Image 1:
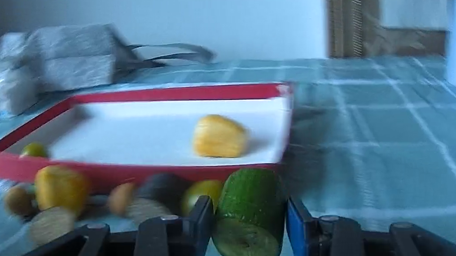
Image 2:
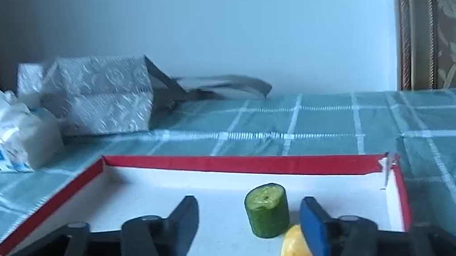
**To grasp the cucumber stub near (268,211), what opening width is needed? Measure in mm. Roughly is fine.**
32

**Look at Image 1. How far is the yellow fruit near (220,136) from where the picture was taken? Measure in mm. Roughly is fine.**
303

